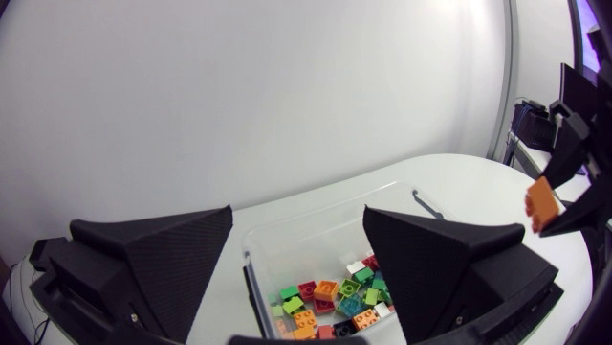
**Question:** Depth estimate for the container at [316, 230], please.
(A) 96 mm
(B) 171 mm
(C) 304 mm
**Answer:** (C)

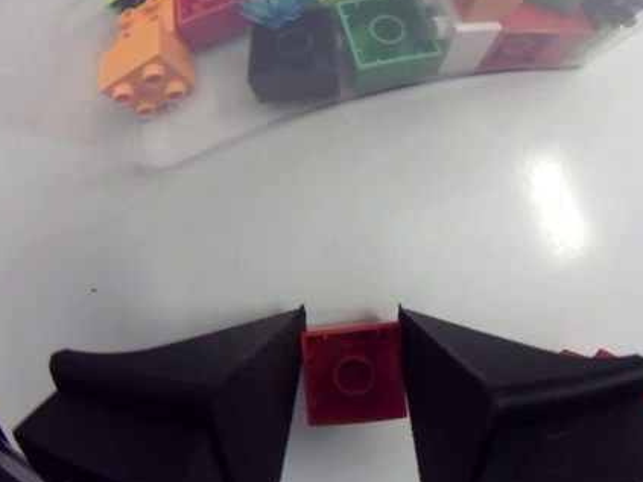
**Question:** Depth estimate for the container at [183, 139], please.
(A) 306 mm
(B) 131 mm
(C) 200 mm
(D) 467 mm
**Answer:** (B)

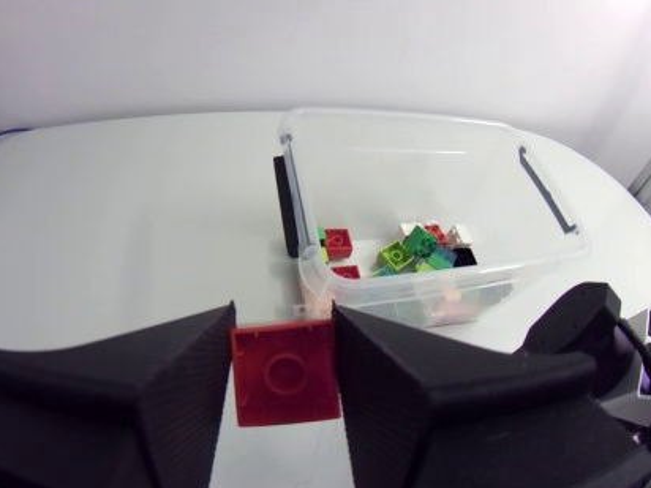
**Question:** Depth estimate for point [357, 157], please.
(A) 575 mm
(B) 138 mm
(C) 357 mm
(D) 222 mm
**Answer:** (C)

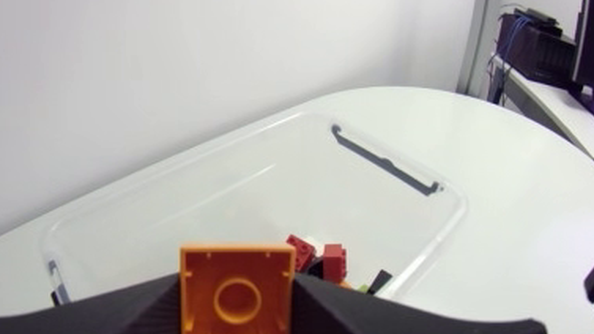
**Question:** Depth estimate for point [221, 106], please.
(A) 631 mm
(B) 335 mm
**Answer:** (A)

